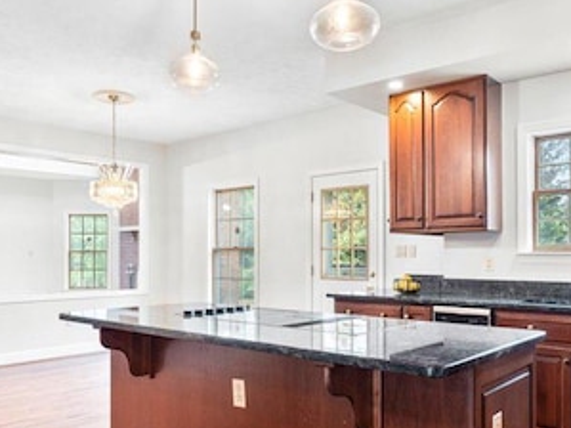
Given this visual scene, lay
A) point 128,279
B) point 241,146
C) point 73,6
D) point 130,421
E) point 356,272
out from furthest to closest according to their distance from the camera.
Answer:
point 128,279 > point 241,146 > point 356,272 > point 73,6 > point 130,421

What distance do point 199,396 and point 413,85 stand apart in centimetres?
260

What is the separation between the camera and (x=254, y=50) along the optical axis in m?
4.33

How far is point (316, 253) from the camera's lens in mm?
5937

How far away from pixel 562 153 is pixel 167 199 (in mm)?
5073

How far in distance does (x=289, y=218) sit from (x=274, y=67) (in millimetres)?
1941

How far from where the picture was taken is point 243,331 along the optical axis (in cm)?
218

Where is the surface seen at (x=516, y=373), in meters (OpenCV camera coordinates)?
(0.81, 0.56, 2.02)

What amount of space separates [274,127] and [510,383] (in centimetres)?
482

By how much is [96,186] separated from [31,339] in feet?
7.27

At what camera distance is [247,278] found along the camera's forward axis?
6.72 metres

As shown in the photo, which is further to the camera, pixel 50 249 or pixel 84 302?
pixel 50 249

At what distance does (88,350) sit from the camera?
6900mm

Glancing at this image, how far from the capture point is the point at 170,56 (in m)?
4.40

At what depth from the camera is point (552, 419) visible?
3.30 meters

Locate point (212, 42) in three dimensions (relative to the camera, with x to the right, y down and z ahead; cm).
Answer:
(-51, -118, 417)

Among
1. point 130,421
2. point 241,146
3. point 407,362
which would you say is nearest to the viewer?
point 407,362

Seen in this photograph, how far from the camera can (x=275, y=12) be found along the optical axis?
3.67 metres

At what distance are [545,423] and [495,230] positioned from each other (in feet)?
4.37

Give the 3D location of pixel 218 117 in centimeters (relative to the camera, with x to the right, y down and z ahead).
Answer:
(-71, -101, 633)

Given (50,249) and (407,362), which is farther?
(50,249)

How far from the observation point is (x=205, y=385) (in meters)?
2.58

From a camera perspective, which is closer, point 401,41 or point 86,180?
point 401,41
